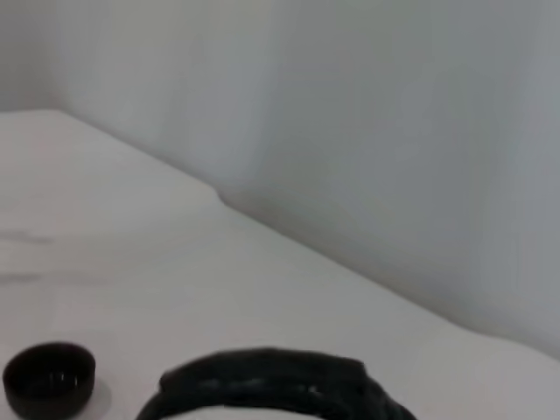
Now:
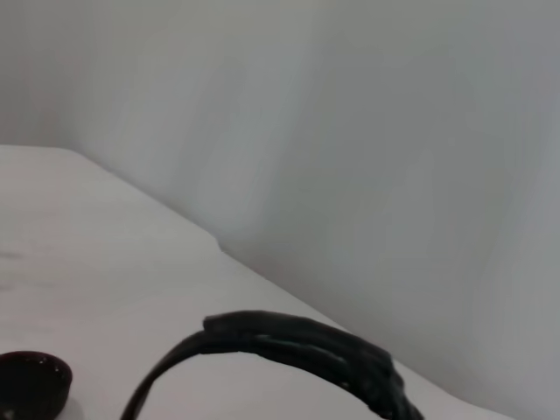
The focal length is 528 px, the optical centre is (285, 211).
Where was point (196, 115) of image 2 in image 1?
[178, 65]
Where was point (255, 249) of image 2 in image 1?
[255, 199]
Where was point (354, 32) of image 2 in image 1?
out of view
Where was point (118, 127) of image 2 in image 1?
[101, 82]
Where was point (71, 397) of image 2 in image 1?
[97, 381]
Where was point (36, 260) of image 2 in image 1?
[41, 240]
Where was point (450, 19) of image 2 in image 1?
out of view
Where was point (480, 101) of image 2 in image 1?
[469, 31]
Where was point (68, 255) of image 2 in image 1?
[72, 230]
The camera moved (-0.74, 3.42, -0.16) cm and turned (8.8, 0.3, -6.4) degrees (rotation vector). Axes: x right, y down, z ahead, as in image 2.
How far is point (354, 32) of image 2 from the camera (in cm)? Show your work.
Match in image 1: out of view, so can't triangulate
Depth ≈ 56.5 cm
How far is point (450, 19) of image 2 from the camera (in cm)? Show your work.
Match in image 1: out of view, so can't triangulate
Depth ≈ 49.2 cm
